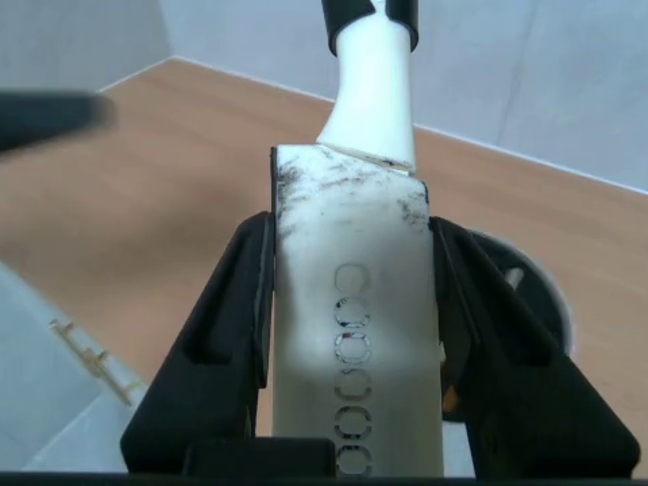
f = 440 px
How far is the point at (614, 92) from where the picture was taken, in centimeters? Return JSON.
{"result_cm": 56.5}
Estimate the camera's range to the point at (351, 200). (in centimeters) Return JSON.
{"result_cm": 13.5}
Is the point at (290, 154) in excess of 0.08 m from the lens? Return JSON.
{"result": true}
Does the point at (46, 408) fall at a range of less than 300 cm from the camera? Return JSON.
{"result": true}
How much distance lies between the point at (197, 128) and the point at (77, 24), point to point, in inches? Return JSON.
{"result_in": 12.6}
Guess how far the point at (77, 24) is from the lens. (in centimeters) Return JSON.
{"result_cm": 83.6}
